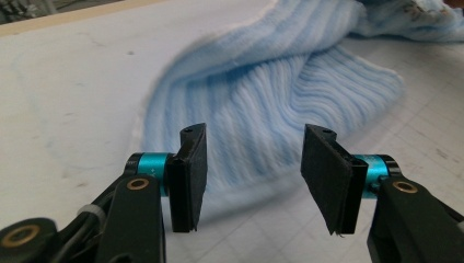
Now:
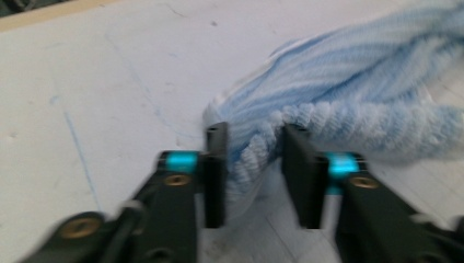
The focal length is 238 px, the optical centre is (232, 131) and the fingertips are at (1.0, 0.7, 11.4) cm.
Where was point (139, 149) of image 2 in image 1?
[19, 184]
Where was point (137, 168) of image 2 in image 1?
[12, 204]
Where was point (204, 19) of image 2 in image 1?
[121, 48]
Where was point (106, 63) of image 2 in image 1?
[4, 93]
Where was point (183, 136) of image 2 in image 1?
[72, 168]
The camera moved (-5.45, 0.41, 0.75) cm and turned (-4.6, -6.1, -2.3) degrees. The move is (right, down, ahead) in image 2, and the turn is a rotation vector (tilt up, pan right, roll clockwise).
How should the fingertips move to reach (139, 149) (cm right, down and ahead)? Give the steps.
Match in image 1: (19, 184)
Lens distortion: small
With the camera's turn undone = (19, 184) rotated by (4.6, 6.1, 2.3) degrees = (62, 154)
Shift in x = 62 - 139 = -77 px
Pixels from centre = 62 - 232 = -170 px
Depth = (focal length * move right - pixels from centre * move ahead) / shift = (238 * (-5.45) - (-170) * 0.75) / (-77) = (-1297.1 - (-127.5)) / (-77) = -1169.6 / (-77) = 15.2 cm
Right of the camera = (x - centre x) * depth / focal length = (139 - 232) * 15.2 / 238 = -5.9 cm
Down from the camera = (y - centre y) * depth / focal length = (149 - 131) * 15.2 / 238 = 1.1 cm
From the fingertips = (right, down, depth) - fingertips = (-5.9, 1.1, 15.2) - (1.0, 0.7, 11.4) = (-6.9, 0.4, 3.8) cm
Between the fingers? no
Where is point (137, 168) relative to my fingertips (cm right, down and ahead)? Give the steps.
Match in image 1: (12, 204)
Lens distortion: small
With the camera's turn undone = (12, 204) rotated by (4.6, 6.1, 2.3) degrees = (56, 171)
Shift in x = 56 - 137 = -81 px
Pixels from centre = 56 - 232 = -176 px
Depth = (focal length * move right - pixels from centre * move ahead) / shift = (238 * (-5.45) - (-176) * 0.75) / (-81) = (-1297.1 - (-132)) / (-81) = -1165.1 / (-81) = 14.4 cm
Right of the camera = (x - centre x) * depth / focal length = (137 - 232) * 14.4 / 238 = -5.7 cm
Down from the camera = (y - centre y) * depth / focal length = (168 - 131) * 14.4 / 238 = 2.2 cm
From the fingertips = (right, down, depth) - fingertips = (-5.7, 2.2, 14.4) - (1.0, 0.7, 11.4) = (-6.7, 1.5, 3.0) cm
Between the fingers? no
